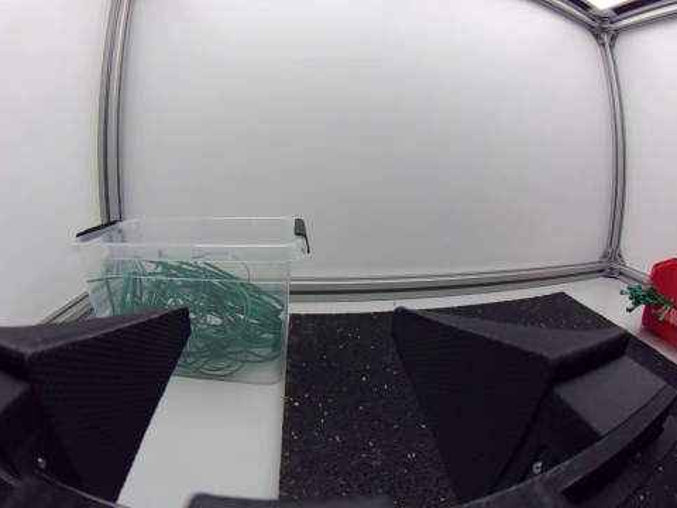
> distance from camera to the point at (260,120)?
22.1 inches
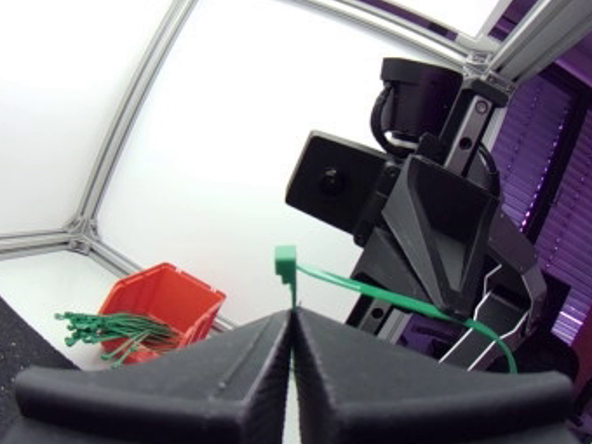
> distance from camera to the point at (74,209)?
33.6 inches
